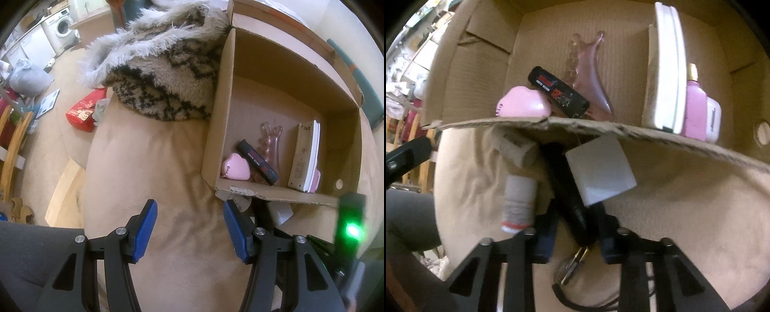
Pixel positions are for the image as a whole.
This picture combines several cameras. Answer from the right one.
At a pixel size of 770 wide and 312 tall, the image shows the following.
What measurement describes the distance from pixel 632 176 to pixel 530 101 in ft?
0.348

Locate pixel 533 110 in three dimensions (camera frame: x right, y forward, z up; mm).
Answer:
(-39, 121, 50)

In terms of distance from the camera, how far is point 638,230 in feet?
0.343

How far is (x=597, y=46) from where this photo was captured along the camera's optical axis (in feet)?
0.365

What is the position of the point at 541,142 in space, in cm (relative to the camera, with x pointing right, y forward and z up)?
(-3.2, 12.9, 2.2)

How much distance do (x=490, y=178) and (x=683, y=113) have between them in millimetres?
186

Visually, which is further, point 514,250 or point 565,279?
point 565,279

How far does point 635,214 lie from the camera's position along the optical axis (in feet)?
0.351

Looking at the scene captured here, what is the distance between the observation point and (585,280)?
0.347ft

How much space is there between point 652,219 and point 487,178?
17.0 cm

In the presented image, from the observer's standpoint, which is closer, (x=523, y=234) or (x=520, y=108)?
(x=523, y=234)

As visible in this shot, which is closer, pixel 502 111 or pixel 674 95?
pixel 674 95

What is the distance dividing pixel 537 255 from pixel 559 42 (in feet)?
0.635

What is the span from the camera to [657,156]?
0.109 m

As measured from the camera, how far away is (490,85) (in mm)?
116

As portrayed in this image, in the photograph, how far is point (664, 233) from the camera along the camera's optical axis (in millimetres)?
98

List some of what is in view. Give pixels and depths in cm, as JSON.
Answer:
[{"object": "black flashlight", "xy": [567, 189], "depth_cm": 10.7}, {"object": "small white bottle", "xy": [519, 204], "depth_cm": 10.8}, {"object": "white cube", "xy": [599, 170], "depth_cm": 9.9}, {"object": "pink bottle", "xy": [694, 112], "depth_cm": 7.6}]

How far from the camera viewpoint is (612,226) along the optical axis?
0.089 m
